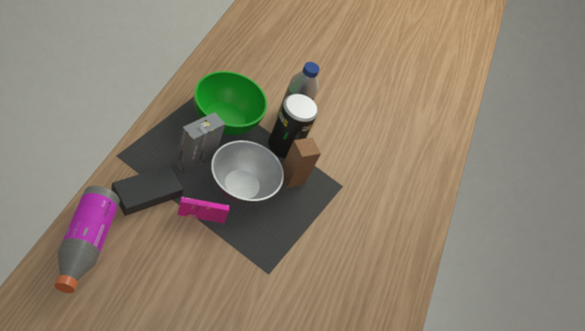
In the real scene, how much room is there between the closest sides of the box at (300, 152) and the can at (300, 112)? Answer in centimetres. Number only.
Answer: 2
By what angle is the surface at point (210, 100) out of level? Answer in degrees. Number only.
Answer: 45
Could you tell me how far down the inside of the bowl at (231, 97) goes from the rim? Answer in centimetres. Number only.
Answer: 6
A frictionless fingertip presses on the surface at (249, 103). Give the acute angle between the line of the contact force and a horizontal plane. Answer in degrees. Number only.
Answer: 35
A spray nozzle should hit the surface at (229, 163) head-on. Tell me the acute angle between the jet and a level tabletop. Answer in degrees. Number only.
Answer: 53
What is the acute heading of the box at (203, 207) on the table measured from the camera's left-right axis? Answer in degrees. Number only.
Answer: 2
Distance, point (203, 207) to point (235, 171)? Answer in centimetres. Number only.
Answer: 13
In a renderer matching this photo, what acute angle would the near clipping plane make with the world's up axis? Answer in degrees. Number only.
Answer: 49
